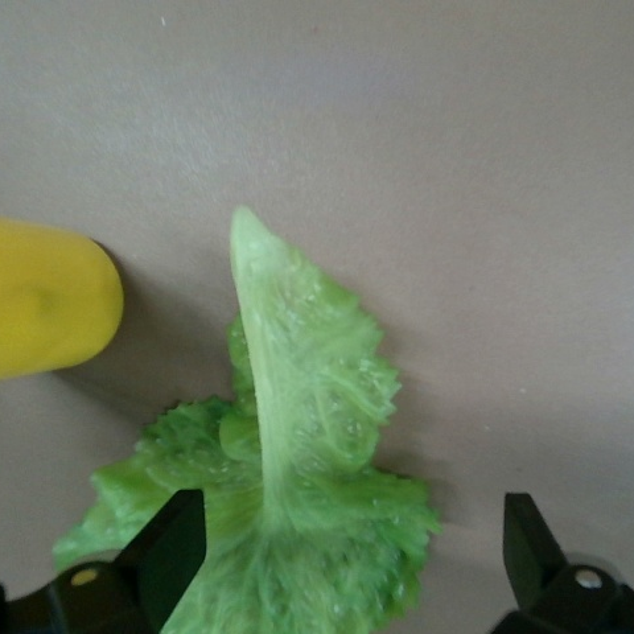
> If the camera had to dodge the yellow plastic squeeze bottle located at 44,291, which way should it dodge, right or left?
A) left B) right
B
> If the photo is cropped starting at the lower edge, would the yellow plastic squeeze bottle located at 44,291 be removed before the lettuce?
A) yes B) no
B
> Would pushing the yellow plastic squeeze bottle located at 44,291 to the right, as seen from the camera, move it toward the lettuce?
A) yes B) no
A
